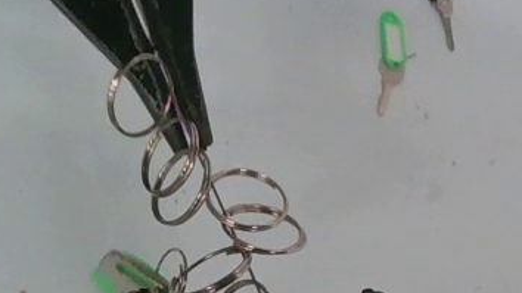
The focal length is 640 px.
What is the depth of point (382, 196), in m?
0.475
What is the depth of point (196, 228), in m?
0.387
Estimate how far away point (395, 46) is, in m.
0.498
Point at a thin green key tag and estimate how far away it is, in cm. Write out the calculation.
Pixel: (392, 40)
Edge pixels: (388, 10), (398, 68)
Apparent span = sqrt((398 - 388)^2 + (68 - 10)^2) = 59 px
Physical span ≈ 4.8 cm
Depth = focal length * physical span / apparent span = 640 * 4.8 / 59 = 52.1 cm
